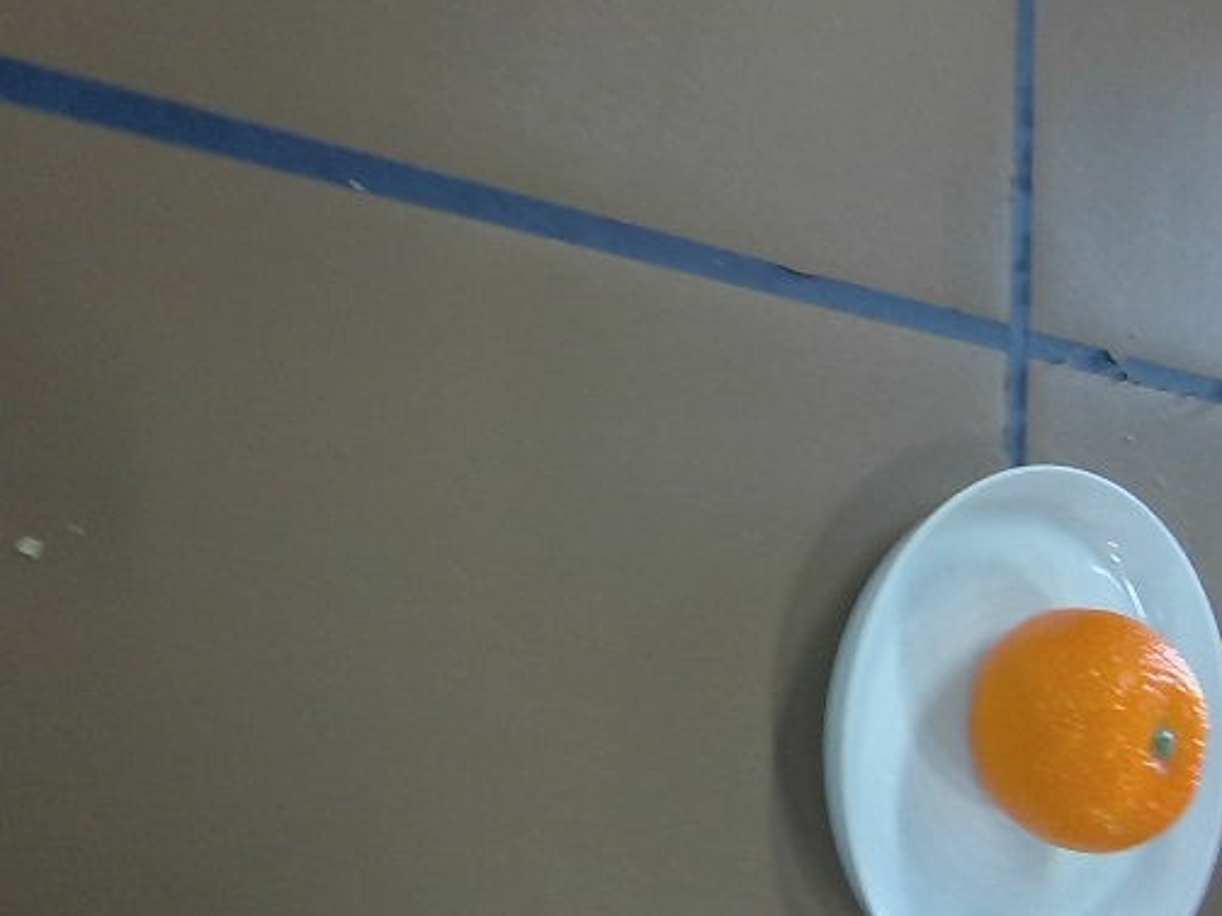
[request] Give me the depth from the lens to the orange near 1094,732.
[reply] Close to 36.1 centimeters.
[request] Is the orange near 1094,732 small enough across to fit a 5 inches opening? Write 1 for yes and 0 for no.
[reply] 1
